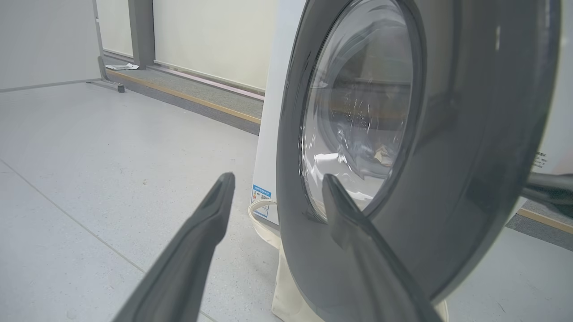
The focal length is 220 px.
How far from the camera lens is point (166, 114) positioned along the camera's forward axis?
145.7 cm

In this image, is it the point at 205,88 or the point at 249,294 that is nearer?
the point at 249,294

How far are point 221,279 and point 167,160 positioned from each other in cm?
65.7

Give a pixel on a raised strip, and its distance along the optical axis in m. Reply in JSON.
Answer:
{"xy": [202, 94], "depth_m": 1.540}

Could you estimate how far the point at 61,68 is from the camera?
4.502ft

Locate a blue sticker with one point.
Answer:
(261, 197)

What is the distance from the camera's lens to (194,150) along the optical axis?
3.667 feet

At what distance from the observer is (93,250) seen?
1.892 feet

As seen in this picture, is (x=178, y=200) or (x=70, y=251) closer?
(x=70, y=251)

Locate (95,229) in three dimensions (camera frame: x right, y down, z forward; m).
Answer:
(-0.560, 0.217, 0.636)

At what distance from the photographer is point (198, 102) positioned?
147.6 cm

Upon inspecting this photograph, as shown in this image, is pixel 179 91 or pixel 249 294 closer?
pixel 249 294

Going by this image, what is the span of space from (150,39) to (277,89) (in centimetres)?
184.4

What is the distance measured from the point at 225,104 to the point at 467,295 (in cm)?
145.4

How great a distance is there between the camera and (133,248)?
60.6 cm

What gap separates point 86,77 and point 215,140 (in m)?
1.186

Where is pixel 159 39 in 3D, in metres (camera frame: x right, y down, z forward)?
(-1.020, -0.961, 1.767)

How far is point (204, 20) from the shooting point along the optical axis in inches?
59.32

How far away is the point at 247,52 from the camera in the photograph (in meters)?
1.467
